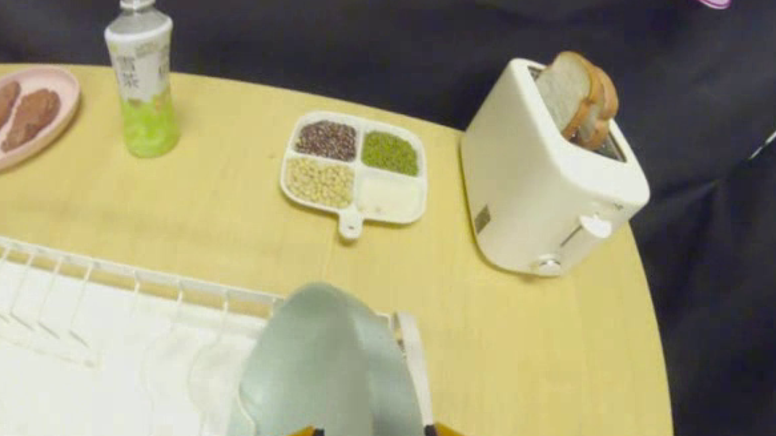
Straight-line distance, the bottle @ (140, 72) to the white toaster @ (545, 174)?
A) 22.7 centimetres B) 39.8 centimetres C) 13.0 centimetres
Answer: B)
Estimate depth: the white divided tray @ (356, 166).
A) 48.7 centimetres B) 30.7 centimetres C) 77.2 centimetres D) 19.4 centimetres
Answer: A)
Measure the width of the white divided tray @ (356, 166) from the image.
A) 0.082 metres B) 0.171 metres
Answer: B)
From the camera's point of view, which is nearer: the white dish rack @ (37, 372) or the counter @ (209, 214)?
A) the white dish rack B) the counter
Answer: A)
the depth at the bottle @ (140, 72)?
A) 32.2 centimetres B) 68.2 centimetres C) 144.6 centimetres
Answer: A)
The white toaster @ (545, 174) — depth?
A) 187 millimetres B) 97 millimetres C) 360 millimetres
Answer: C)
